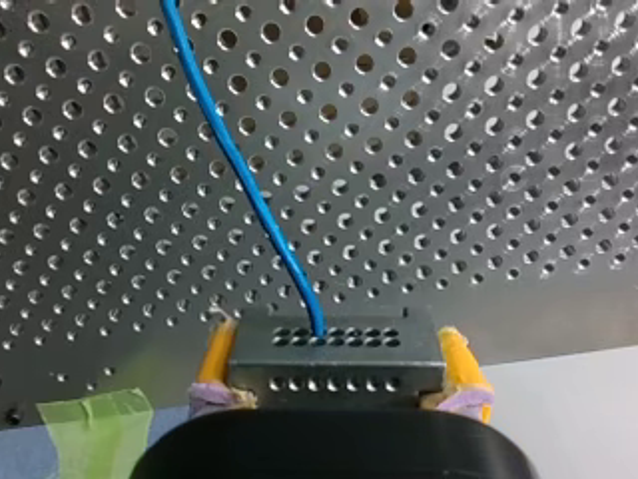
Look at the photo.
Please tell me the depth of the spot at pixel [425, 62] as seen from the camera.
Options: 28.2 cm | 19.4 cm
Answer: 28.2 cm
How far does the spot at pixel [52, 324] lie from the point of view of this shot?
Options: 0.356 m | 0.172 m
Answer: 0.356 m
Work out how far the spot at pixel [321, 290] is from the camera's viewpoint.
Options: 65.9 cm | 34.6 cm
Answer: 34.6 cm
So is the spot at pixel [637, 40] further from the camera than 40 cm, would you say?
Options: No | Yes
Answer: No
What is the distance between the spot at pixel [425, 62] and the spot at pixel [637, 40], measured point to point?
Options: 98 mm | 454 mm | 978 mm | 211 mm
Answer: 98 mm
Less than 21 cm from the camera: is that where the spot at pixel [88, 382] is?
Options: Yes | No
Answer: No
